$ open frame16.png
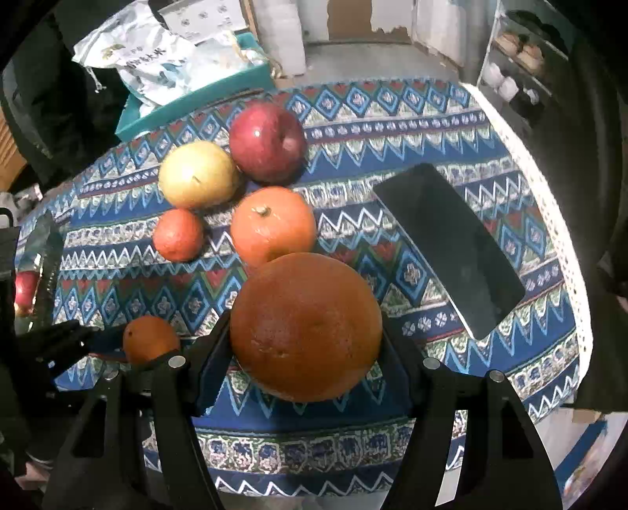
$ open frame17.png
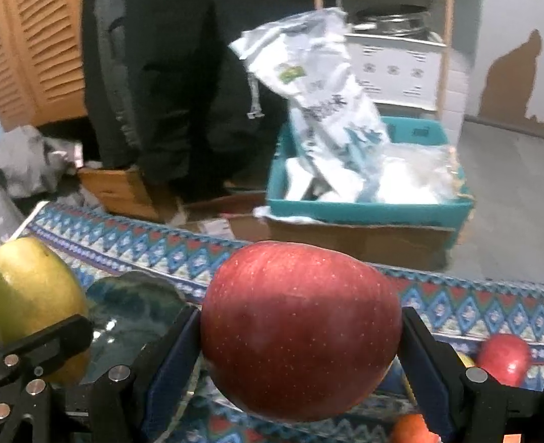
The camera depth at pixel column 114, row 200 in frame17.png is 38.6 inches.
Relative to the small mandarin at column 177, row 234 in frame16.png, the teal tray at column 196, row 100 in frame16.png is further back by 7.4 inches.
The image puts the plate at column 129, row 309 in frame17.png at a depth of 14.0 inches.
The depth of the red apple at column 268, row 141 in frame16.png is 6.9 inches.
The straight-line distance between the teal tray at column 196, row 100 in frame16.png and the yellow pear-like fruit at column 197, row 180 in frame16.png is 12.8 inches.
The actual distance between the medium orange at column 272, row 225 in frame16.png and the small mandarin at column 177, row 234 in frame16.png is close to 3.3 inches.
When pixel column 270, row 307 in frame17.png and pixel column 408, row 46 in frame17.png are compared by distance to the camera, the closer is pixel column 270, row 307 in frame17.png.
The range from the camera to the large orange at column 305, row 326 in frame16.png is 3.2 inches.
